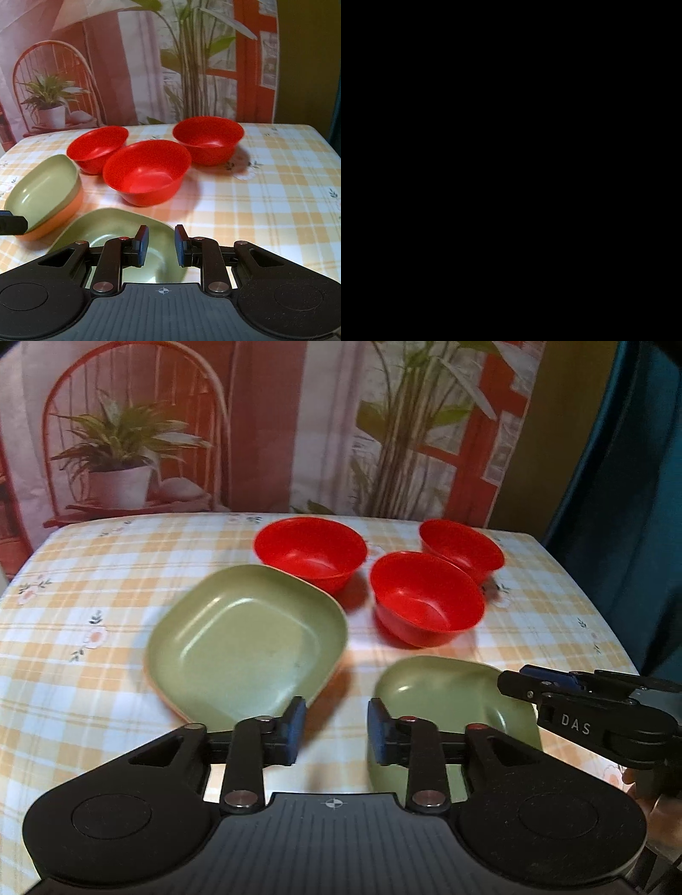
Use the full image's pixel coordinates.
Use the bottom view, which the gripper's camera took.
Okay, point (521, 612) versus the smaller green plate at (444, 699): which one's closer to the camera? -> In this photo, of point (521, 612) and the smaller green plate at (444, 699), the one closer to the camera is the smaller green plate at (444, 699).
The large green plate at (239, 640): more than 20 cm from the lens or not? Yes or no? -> Yes.
